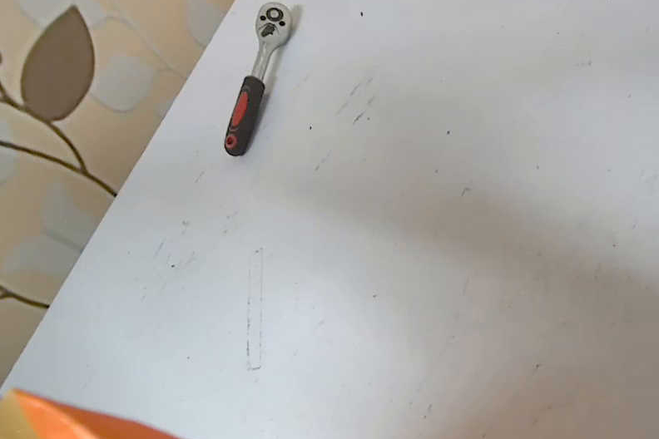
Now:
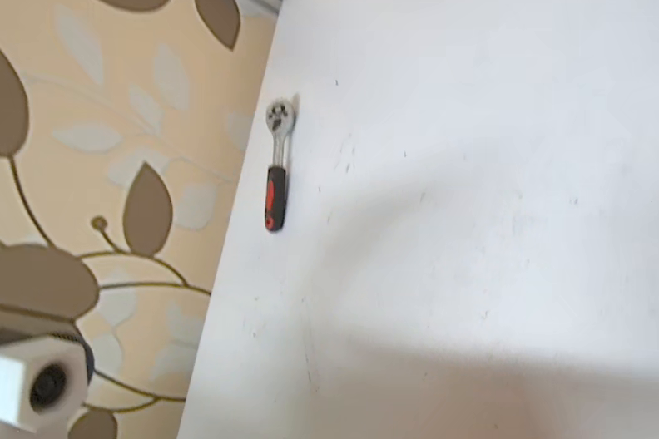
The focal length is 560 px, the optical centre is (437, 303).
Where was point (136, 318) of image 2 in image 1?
[7, 190]
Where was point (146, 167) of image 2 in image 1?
[73, 12]
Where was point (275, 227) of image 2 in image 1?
[237, 150]
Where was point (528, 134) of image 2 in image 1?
[638, 172]
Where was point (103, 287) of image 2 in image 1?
out of view
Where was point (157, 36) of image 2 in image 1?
out of view
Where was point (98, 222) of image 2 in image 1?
out of view
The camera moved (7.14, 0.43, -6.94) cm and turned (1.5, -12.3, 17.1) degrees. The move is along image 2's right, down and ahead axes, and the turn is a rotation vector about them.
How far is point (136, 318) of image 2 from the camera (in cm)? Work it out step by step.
Match in image 1: (7, 190)
Lens distortion: small, but non-square pixels can throw off triangulation
Depth by eye ≈ 72.4 cm
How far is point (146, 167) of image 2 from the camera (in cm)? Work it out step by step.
Match in image 1: (73, 12)
Lens distortion: small, but non-square pixels can throw off triangulation
Depth by eye ≈ 72.4 cm
